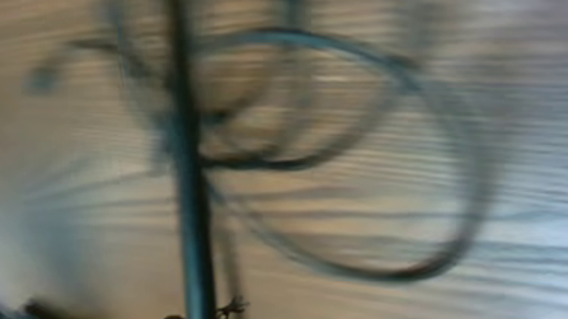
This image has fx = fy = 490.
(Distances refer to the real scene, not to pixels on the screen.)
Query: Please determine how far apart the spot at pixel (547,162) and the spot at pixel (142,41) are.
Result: about 17.1 centimeters
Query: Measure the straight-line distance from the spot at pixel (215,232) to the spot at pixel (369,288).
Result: about 8.8 centimeters
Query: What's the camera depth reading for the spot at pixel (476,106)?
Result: about 16.5 centimeters
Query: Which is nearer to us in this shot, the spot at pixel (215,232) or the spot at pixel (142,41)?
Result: the spot at pixel (142,41)
